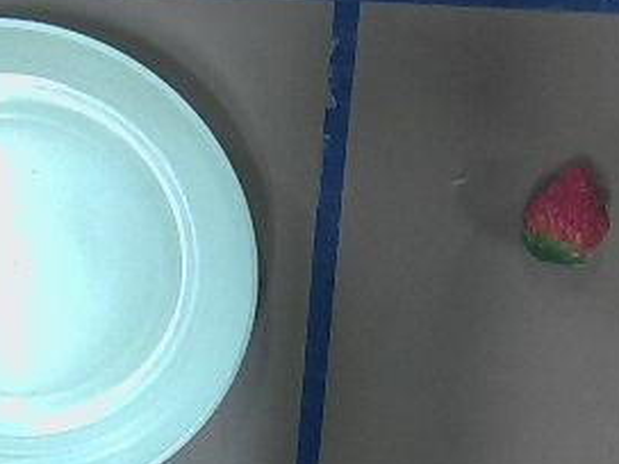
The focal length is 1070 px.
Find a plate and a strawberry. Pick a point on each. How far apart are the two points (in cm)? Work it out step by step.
Plate: at (5, 244), depth ≈ 42.7 cm
Strawberry: at (567, 221), depth ≈ 40.3 cm
Gap across the image ≈ 21.7 cm
Depth gap = 42.7 − 40.3 = 2.4 cm
Total distance = √(gap across the image² + depth gap²) = √(21.7² + 2.4²) = 21.8 cm
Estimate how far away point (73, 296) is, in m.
0.433
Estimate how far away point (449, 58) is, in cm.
41.1
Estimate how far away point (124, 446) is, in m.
0.440
